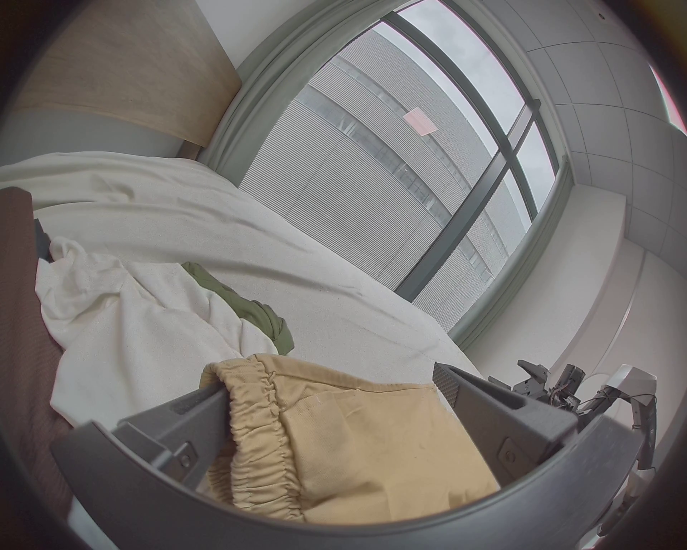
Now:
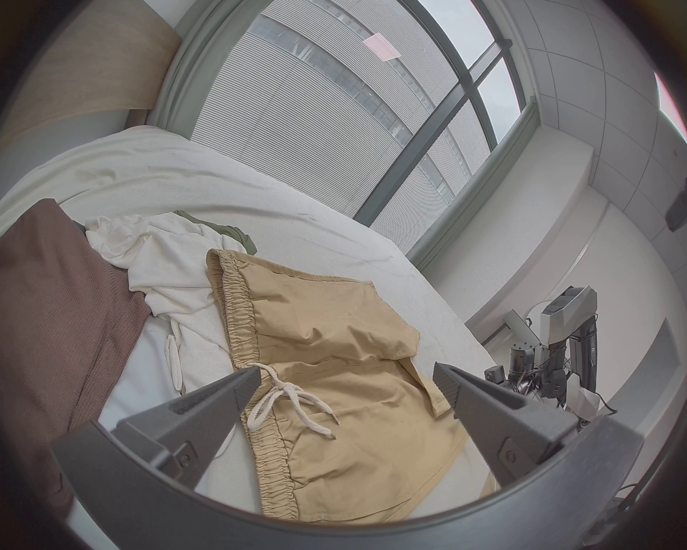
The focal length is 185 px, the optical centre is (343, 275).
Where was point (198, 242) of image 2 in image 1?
[189, 338]
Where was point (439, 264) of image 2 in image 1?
[481, 345]
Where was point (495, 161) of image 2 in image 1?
[536, 233]
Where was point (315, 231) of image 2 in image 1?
[363, 313]
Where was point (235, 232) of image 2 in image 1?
[264, 316]
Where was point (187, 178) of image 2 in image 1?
[220, 224]
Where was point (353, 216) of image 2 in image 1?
[394, 290]
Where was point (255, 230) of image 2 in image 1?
[294, 307]
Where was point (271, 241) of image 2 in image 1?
[313, 326]
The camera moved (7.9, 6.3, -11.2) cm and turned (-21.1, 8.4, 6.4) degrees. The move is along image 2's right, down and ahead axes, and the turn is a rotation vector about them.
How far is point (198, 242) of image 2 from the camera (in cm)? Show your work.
In image 1: (189, 338)
Lens distortion: too large to triangulate
Estimated depth ≈ 21.0 cm
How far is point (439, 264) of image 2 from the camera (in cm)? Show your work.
In image 1: (481, 345)
Lens distortion: too large to triangulate
Estimated depth ≈ 201.0 cm
